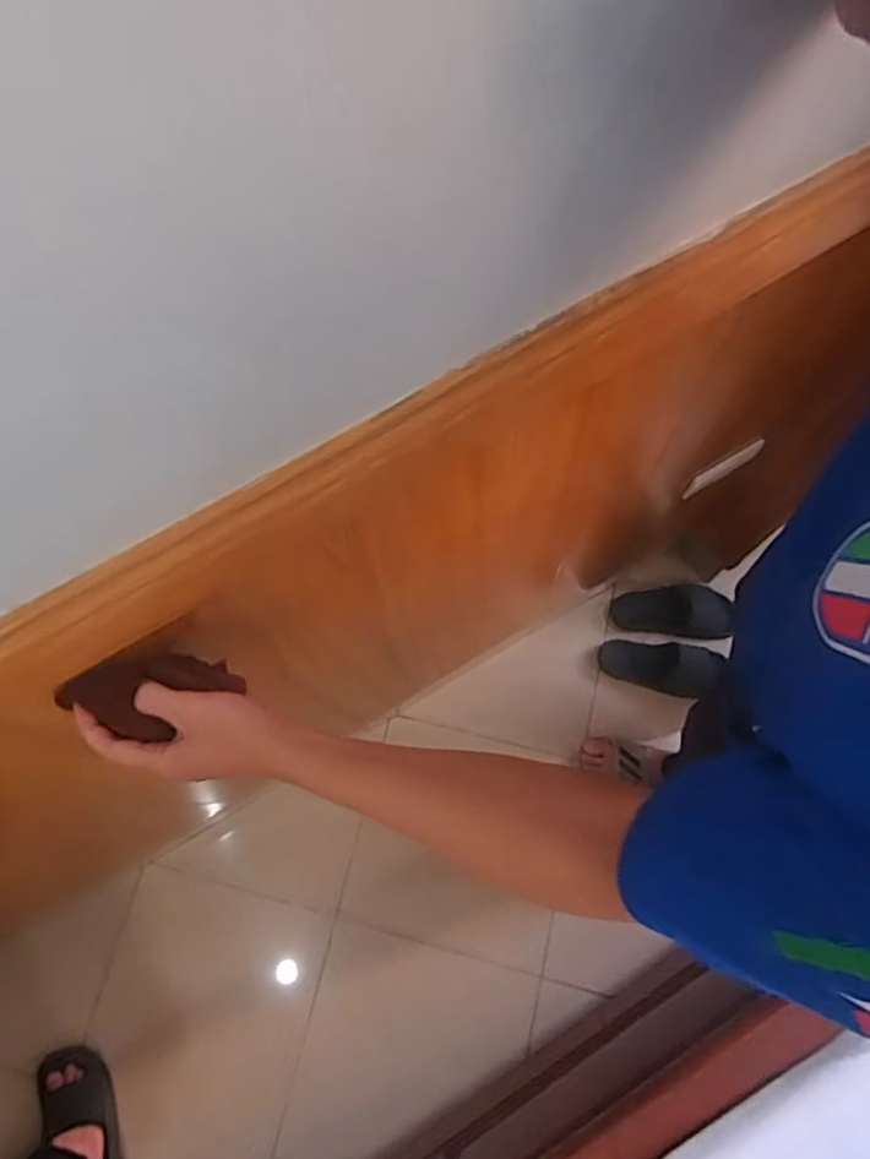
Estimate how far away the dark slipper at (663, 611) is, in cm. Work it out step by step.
Opposite edges: (609, 606), (732, 615)
Actual size parallel to the image plane ~ 25.8 cm
Size in pixels = sqrt((732 - 609)**2 + (615 - 606)**2) = 123 px
Focal length ~ 690 px
Depth = focal length * actual size / size in pixels = 690 * 25.8 / 123 = 144.7 cm
